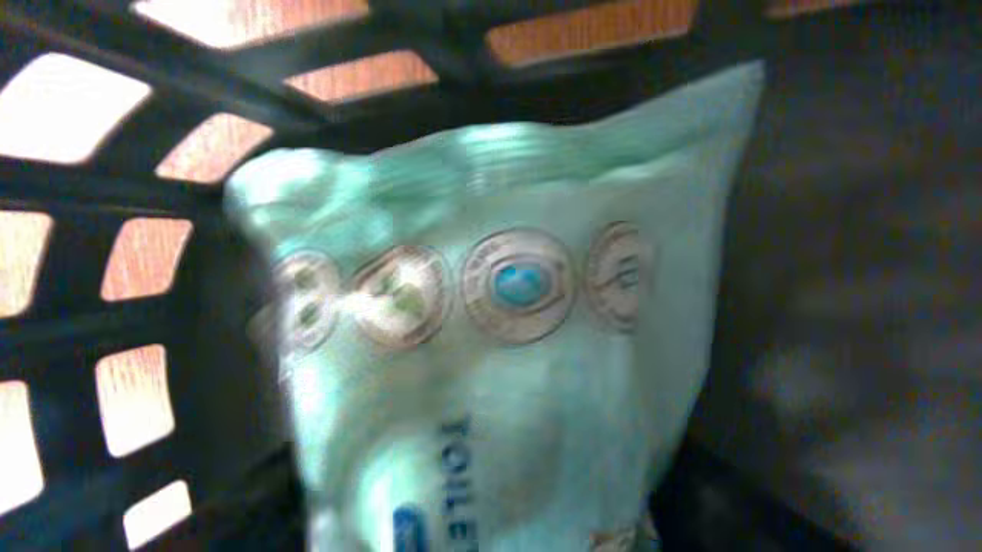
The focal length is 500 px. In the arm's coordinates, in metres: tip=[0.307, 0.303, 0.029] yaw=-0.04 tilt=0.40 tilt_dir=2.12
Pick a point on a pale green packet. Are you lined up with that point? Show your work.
Pale green packet: pixel (491, 368)
Where the gripper would land: (488, 453)
Offset right in the picture ≈ 0.006 m
Offset up in the picture ≈ 0.024 m
Picture right, in the arm's axes = (cos(yaw), sin(yaw)) = (cos(-0.04), sin(-0.04)) = (0.999, -0.040)
Picture up, in the arm's axes = (-sin(yaw), cos(yaw)) = (0.040, 0.999)
Move = offset right × picture right + offset up × picture up = 0.006 × (0.999, -0.040) + 0.024 × (0.040, 0.999) = (0.007, 0.024) m
Target = tip + move = (0.307, 0.303) + (0.007, 0.024) = (0.314, 0.327) m
Distance to move = √(0.007² + 0.024²) = 0.025 m
Lined up (within 0.02 m)? 0.025 ≥ 0.02, so no
